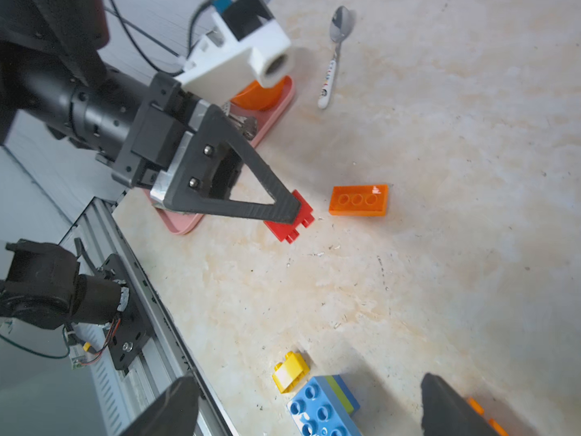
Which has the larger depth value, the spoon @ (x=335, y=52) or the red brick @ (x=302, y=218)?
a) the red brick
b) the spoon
b)
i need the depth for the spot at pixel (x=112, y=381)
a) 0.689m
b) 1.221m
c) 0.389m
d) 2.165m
c)
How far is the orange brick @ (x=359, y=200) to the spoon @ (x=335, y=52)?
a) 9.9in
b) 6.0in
a)
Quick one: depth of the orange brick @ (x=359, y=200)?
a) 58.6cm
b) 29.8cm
b)
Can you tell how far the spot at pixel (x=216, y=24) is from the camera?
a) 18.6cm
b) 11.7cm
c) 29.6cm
a)
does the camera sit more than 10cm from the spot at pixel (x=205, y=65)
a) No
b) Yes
b)
